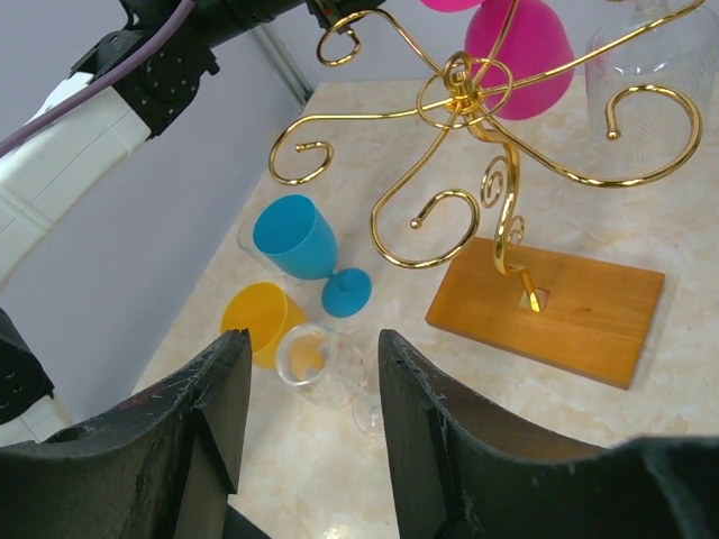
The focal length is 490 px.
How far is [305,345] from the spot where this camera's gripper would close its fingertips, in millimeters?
296

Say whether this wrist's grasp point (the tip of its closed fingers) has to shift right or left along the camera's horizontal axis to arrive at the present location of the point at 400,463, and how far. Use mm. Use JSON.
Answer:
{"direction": "right", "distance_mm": 24}

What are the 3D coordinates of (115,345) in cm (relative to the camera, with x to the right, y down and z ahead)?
(-40.6, 12.6, 77.5)

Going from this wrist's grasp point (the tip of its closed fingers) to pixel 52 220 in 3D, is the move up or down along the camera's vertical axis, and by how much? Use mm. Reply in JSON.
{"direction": "up", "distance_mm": 56}

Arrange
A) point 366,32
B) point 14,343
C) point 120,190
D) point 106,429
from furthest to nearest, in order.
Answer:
point 366,32 > point 120,190 > point 14,343 > point 106,429

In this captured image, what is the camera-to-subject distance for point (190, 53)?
0.349 meters

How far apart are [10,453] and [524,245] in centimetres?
57.6

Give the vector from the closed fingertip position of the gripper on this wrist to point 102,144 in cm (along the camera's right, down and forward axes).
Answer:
(-16.7, -11.0, 18.3)

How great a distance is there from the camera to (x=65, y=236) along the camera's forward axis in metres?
0.677

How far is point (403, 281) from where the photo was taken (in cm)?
63.6

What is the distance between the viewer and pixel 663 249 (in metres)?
0.523

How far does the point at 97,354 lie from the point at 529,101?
71.6 centimetres

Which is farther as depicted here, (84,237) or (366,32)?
(366,32)

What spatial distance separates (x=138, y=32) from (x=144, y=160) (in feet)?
1.495

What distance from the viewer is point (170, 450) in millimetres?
69

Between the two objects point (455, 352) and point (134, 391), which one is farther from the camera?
point (134, 391)

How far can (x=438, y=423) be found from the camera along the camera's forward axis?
81mm

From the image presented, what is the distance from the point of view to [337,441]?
0.565 meters

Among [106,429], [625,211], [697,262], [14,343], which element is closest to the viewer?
[106,429]

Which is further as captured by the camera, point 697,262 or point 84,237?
point 84,237

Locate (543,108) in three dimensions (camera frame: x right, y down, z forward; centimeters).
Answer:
(14.6, -12.9, 39.8)

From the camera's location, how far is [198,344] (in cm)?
73.8

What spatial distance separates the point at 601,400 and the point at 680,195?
0.243m

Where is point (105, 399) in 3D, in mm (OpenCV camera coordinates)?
(-427, 218, 781)

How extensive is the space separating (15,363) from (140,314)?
49.9 cm

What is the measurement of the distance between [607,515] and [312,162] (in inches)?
32.72

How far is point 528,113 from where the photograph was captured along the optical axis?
1.310ft
